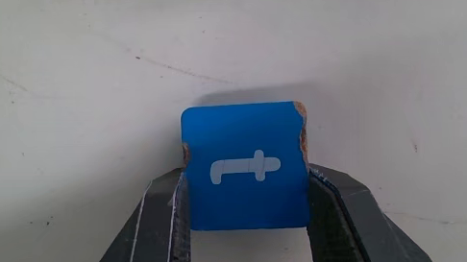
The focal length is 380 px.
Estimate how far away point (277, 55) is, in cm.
10.2
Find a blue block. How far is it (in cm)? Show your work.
Position in the image: (246, 171)
Endpoints: (242, 104), (248, 228)
Apparent size = √((248 − 242)² + (228 − 104)²) = 124 px
Physical size ≈ 3.0 cm
Distance from the camera = focal length × physical size ÷ apparent size = 380 × 3.0 ÷ 124 = 9.2 cm
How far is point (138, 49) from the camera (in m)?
0.101
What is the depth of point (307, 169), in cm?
9.0
